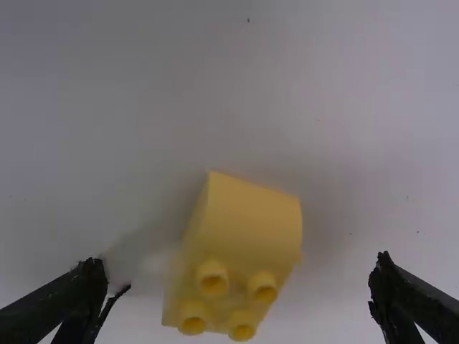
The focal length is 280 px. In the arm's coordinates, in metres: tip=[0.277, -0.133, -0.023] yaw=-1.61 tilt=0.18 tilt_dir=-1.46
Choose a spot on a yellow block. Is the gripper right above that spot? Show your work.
Yellow block: at (251, 223)
Spot straight below the gripper: (237, 276)
Error right in the picture: about 0.003 m
Error up in the picture: about 0.026 m
Picture right, in the arm's axes = (cos(yaw), sin(yaw)) = (cos(-1.61), sin(-1.61)) = (-0.039, -0.999)
Picture up, in the arm's axes = (-sin(yaw), cos(yaw)) = (0.999, -0.039)
Move = error right * picture right + error up * picture up = 0.003 * (-0.039, -0.999) + 0.026 * (0.999, -0.039) = (0.026, -0.004) m
New position = tip + move = (0.277, -0.133) + (0.026, -0.004) = (0.303, -0.137) m
Distance to move = sqrt(0.026^2 + (-0.004)^2) = 0.026 m
Lined up (within 0.02 m)? 0.026 >= 0.02, so no
